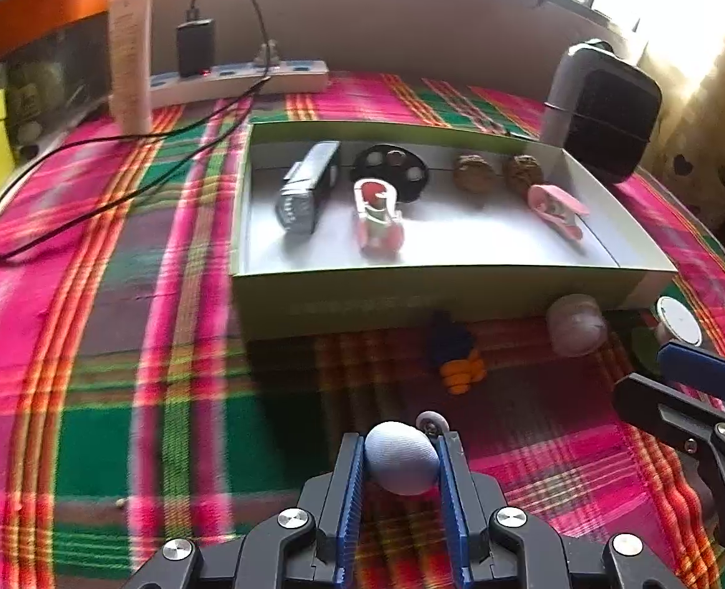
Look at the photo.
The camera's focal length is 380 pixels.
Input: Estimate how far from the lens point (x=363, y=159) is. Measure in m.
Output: Around 0.228 metres
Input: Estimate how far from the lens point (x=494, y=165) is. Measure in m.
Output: Around 0.270 metres
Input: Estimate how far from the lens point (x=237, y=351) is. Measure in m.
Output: Around 0.147 metres
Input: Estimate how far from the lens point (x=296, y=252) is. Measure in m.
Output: Around 0.188 metres
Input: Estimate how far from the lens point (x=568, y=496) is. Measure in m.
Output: Around 0.115 metres
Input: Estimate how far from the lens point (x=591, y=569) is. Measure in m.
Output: Around 0.051 metres
